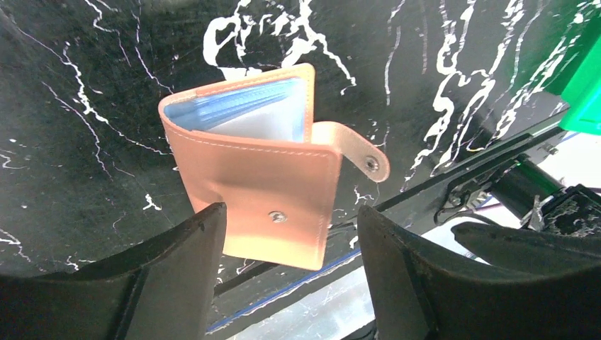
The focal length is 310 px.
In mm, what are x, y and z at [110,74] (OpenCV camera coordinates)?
(-71, -38, 117)

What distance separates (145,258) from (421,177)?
0.29 metres

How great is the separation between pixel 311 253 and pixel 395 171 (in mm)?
145

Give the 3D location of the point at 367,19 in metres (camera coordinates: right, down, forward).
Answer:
(0.036, -0.077, 0.152)

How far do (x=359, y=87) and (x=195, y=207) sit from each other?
116 millimetres

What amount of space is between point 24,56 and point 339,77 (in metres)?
0.14

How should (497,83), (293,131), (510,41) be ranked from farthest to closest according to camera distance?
(497,83) → (510,41) → (293,131)

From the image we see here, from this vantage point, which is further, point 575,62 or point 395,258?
point 575,62

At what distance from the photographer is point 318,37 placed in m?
0.15

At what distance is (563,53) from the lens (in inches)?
10.50

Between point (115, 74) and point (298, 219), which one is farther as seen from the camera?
point (298, 219)

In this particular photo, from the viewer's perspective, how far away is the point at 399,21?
0.530 feet

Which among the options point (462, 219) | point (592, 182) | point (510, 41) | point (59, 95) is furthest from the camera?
point (592, 182)

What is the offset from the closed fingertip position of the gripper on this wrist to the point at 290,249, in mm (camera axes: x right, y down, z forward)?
(0, 24, 19)

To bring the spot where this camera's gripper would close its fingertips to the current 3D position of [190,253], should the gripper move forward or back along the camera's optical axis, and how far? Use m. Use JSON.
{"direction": "back", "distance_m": 0.049}

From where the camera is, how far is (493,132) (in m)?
0.32

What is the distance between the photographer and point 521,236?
5.08 inches

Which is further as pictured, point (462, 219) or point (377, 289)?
point (462, 219)

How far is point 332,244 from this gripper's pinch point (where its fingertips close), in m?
0.20

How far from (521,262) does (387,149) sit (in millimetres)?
129

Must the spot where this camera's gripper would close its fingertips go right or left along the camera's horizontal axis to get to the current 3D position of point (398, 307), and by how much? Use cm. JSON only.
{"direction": "right", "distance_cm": 3.3}

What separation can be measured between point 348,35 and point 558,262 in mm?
134

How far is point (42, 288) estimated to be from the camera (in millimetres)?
43

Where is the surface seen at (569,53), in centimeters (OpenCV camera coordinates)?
(24.7, -10.8, 27.2)

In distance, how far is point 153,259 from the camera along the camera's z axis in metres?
0.08

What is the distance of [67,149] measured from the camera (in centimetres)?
12.9

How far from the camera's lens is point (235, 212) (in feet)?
0.50
